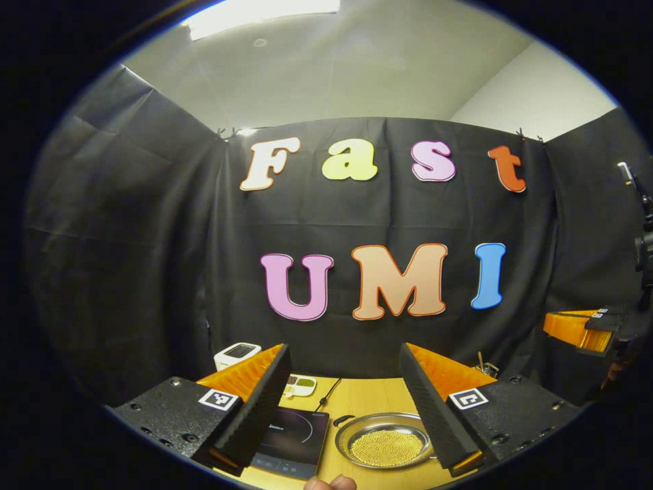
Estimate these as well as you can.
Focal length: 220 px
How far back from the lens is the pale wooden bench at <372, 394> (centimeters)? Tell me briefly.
The camera sees the pale wooden bench at <372, 394> at a depth of 57.4 centimetres.
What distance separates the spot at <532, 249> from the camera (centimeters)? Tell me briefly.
The spot at <532, 249> lies at roughly 58.9 centimetres from the camera.
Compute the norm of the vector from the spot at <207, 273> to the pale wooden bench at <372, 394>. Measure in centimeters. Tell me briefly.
Straight-line distance, the spot at <207, 273> to the pale wooden bench at <372, 394>: 87.6 centimetres.
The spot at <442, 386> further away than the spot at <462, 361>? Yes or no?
no
